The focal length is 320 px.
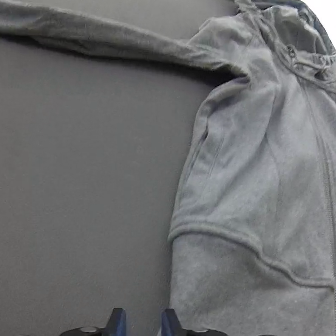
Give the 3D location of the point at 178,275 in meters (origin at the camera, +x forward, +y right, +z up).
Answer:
(0.186, 0.007, -0.066)

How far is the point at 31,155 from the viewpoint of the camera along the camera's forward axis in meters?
0.21

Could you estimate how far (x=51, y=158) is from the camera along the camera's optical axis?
0.22 m

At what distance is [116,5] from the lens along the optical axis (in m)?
0.41

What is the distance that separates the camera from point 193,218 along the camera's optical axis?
210mm

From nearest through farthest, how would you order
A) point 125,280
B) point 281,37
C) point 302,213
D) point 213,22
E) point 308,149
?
point 125,280 → point 302,213 → point 308,149 → point 213,22 → point 281,37

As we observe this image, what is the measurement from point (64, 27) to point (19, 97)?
0.10 meters

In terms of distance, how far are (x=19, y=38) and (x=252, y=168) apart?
27.1 cm

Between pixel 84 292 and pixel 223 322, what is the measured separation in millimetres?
91

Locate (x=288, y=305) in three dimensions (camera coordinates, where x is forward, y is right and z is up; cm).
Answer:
(21.3, 9.5, -10.0)

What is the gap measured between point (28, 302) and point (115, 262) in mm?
61

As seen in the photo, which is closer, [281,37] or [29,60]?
[29,60]

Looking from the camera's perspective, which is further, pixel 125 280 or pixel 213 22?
pixel 213 22

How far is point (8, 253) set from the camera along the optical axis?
0.551 feet

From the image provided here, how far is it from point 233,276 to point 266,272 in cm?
3.4

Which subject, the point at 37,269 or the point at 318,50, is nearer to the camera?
the point at 37,269

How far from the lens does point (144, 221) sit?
0.710 ft

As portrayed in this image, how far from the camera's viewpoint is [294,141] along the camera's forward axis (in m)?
0.33

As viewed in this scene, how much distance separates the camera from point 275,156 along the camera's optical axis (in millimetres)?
286

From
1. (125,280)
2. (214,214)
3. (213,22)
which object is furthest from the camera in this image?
(213,22)

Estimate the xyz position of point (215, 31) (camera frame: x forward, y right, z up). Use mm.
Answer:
(395, 65, 186)

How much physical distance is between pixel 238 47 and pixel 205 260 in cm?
33.0

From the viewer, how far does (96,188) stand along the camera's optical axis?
0.22 metres
